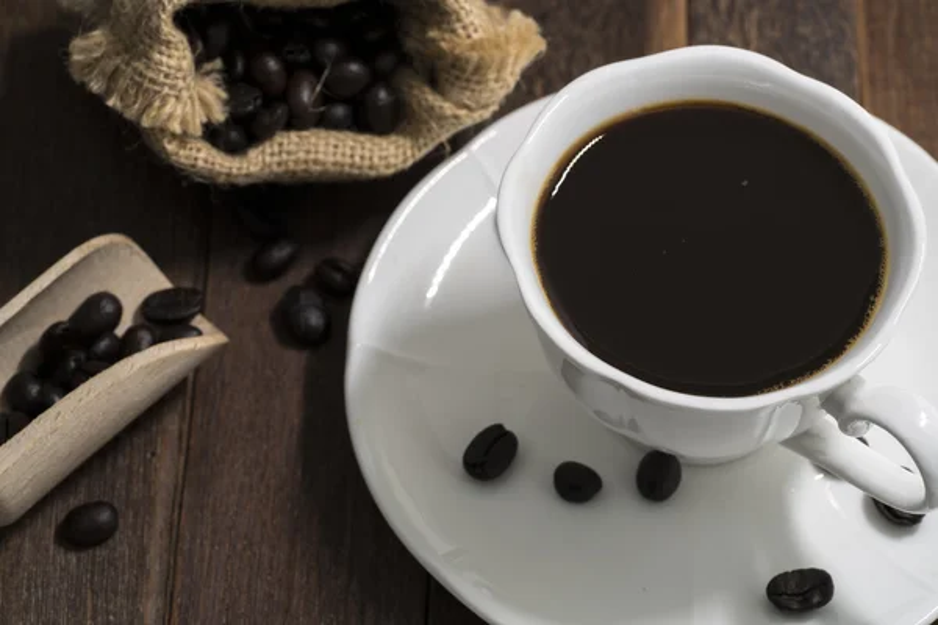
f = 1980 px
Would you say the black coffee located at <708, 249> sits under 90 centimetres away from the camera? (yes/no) yes
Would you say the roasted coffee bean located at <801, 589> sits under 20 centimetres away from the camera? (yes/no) no
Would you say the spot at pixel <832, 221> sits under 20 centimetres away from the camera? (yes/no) no
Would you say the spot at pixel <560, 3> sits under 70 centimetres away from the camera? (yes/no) yes
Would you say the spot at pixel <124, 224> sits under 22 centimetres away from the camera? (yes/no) no
